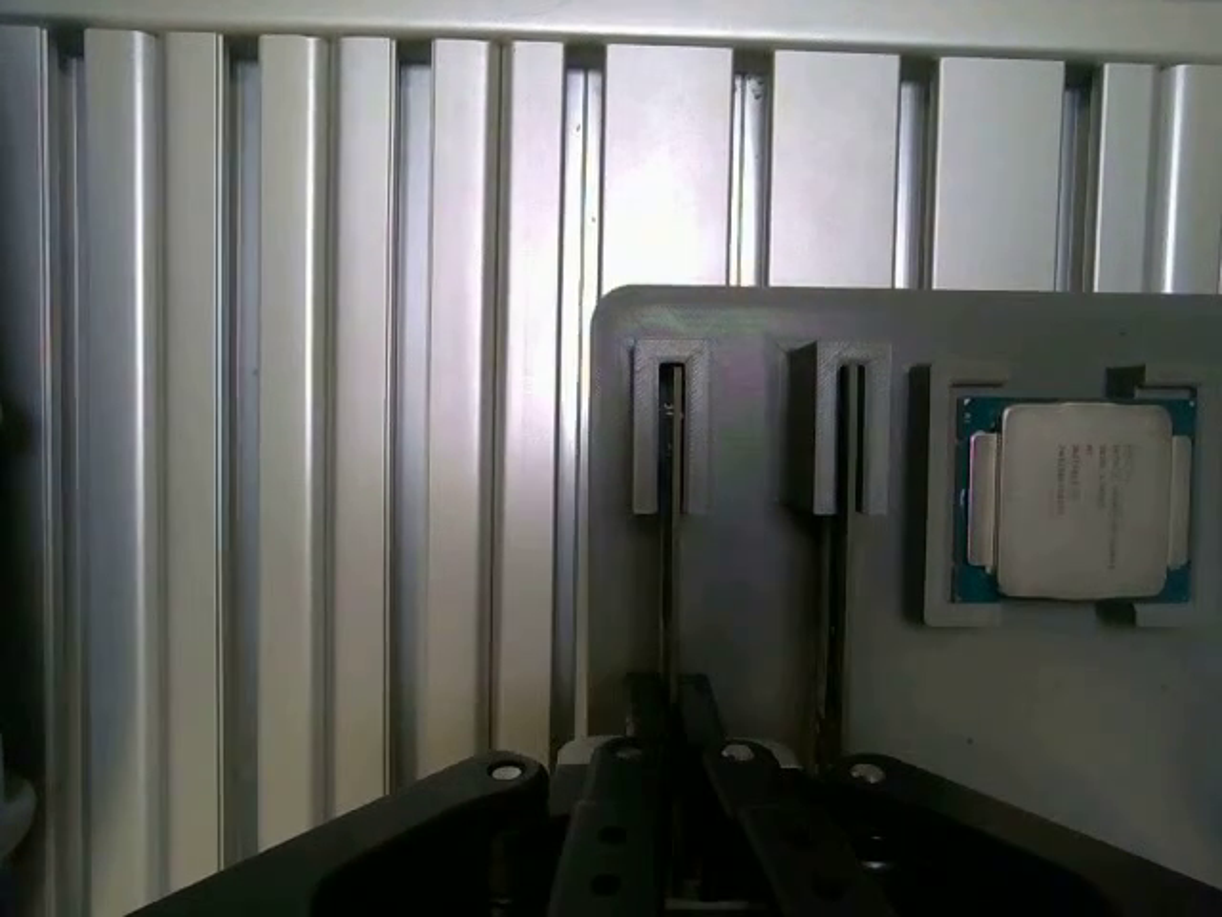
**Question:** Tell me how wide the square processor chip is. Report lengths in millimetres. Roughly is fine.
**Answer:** Just about 50 mm.

